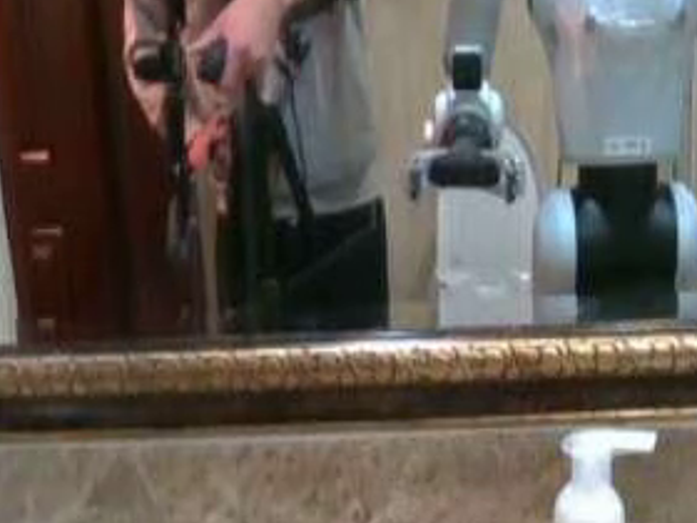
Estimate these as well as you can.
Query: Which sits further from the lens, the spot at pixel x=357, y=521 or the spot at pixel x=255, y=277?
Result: spot at pixel x=255, y=277
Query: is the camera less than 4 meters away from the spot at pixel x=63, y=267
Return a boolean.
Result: true
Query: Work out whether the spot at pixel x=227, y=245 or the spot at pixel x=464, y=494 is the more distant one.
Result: spot at pixel x=227, y=245
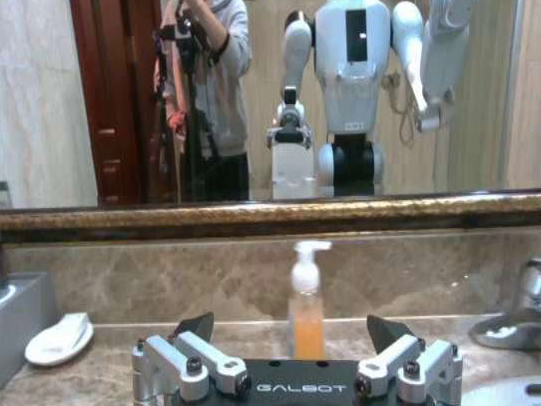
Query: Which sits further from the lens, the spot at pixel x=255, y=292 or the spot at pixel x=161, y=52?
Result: spot at pixel x=161, y=52
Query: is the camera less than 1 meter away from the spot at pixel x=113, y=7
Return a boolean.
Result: false
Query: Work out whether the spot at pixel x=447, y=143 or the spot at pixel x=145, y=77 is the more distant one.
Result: spot at pixel x=447, y=143
